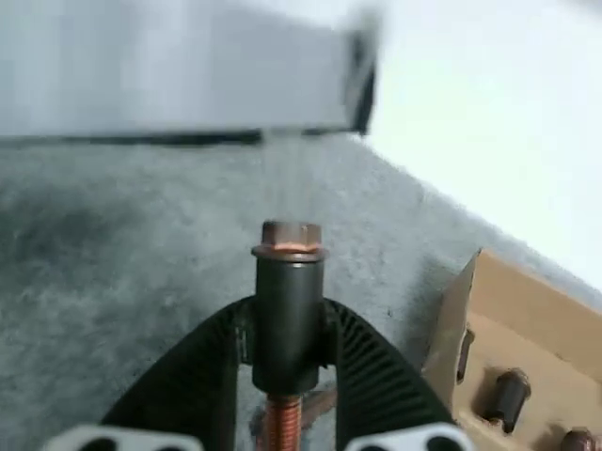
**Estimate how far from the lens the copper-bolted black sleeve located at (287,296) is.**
About 11 centimeters.

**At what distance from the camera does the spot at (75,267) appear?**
It's about 24 centimeters away.

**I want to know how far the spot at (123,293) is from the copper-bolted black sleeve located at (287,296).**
I get 16 centimeters.

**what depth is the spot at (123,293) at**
Roughly 24 centimeters.

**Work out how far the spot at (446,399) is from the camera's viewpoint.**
About 20 centimeters from the camera.

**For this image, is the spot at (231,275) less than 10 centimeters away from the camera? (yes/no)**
No.

